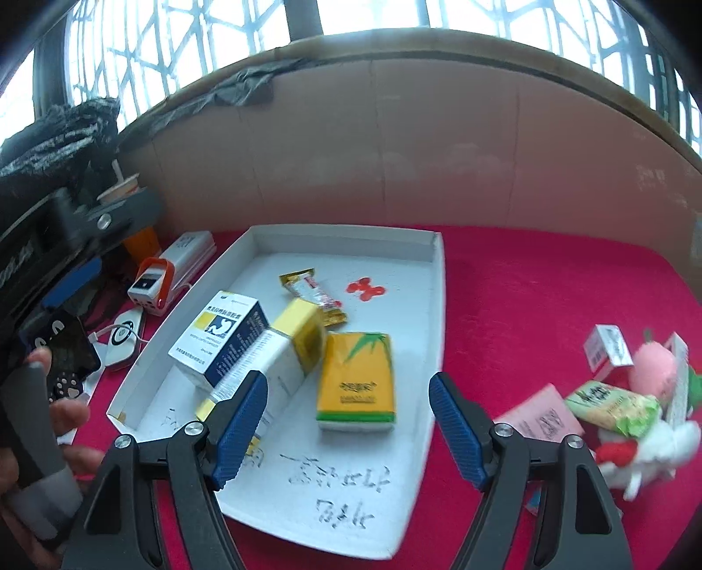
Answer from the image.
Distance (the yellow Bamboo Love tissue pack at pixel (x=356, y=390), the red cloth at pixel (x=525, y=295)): 21.4cm.
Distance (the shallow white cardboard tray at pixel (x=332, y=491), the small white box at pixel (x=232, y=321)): 14.4cm.
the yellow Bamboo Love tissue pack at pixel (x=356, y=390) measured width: 4.9cm.
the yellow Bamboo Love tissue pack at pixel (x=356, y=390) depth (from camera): 16.9cm.
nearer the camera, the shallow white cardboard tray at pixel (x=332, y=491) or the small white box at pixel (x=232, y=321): The shallow white cardboard tray.
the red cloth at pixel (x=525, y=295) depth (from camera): 24.8cm.
